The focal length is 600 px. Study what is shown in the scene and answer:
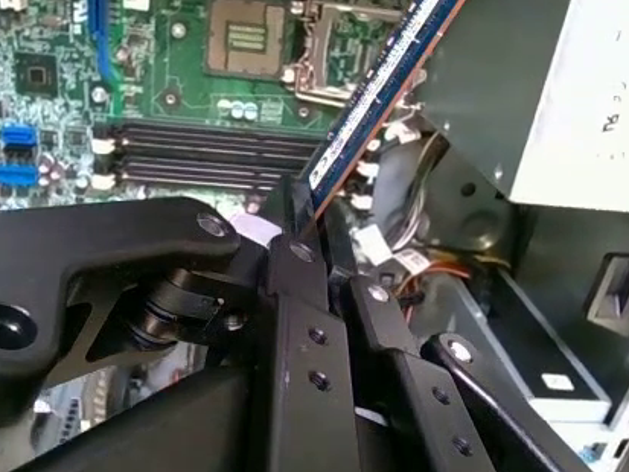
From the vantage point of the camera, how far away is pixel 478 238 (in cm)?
40.9

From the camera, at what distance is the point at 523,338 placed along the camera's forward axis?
31.8cm

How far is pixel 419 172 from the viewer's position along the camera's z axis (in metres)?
0.362

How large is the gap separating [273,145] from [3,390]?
29.2 centimetres

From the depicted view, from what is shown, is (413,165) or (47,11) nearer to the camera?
(47,11)

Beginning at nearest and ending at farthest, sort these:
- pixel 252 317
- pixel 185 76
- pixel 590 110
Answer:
pixel 252 317 < pixel 590 110 < pixel 185 76

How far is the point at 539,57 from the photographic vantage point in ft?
0.698

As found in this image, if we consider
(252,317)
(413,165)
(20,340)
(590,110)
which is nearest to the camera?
(20,340)

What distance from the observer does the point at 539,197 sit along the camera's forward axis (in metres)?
0.227

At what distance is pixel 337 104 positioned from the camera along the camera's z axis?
1.094ft

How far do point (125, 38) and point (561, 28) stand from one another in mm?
216

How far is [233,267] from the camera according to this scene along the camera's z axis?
0.366 feet

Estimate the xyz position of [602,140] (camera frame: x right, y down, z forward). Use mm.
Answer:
(102, -34, 220)

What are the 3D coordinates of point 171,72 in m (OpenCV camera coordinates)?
(-0.078, -0.089, 0.324)

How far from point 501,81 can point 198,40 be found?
163 millimetres

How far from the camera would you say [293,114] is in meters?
0.345

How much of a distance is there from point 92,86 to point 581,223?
278mm

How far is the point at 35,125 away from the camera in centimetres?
32.6

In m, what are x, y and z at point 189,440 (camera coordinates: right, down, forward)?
(-0.015, 0.024, 0.071)

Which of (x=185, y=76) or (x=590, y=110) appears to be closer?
(x=590, y=110)

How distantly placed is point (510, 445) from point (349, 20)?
0.269m

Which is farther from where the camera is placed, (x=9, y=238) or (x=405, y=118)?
(x=405, y=118)

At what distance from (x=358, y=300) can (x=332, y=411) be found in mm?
42
